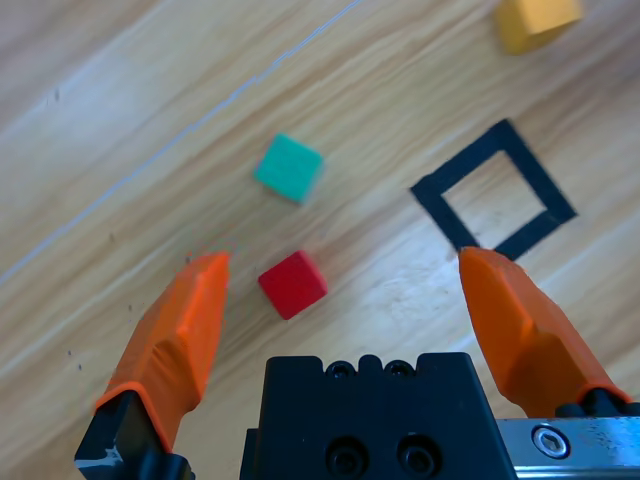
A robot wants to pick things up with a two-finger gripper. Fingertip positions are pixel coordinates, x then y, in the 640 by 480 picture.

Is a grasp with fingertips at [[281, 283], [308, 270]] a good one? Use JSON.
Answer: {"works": false, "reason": "too_narrow"}

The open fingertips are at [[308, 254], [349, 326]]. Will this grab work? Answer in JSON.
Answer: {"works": false, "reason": "finger_hits_object"}

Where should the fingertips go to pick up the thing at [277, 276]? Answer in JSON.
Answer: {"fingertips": [[264, 302], [328, 259]]}

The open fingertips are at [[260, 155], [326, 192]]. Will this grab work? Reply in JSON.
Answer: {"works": true}

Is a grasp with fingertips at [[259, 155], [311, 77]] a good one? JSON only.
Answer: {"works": false, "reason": "slips"}

